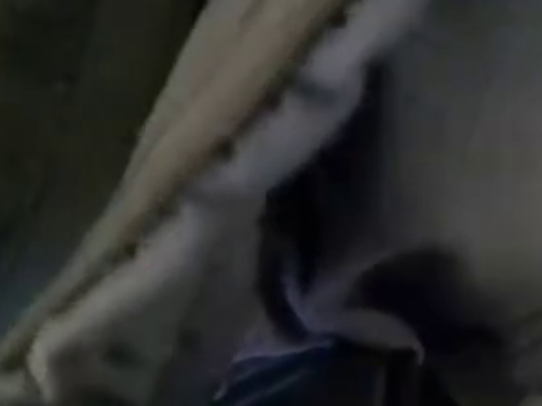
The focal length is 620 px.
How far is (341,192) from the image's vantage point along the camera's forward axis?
0.268 ft

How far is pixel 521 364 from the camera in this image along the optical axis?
87 millimetres

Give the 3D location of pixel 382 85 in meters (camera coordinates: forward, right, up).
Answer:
(0.077, 0.014, 0.014)

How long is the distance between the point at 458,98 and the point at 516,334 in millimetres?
34

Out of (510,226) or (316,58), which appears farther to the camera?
(510,226)

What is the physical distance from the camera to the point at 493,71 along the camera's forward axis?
0.077m

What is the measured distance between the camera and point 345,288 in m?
0.083

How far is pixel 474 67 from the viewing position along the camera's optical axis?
7.7 cm

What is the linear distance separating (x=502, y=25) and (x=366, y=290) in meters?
0.038

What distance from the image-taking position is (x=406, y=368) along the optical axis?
86mm

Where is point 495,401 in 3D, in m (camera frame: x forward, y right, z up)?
(0.069, 0.026, -0.023)

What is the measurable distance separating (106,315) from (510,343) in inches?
2.19

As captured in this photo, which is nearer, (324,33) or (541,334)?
(324,33)

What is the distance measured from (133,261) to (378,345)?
3.9 centimetres

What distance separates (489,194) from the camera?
7.9 cm

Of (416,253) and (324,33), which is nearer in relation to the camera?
(324,33)

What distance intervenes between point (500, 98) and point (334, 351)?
0.041 meters

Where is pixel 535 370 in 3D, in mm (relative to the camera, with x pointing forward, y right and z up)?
(87, 39, -25)

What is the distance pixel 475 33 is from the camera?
0.249ft

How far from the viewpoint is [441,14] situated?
0.244ft
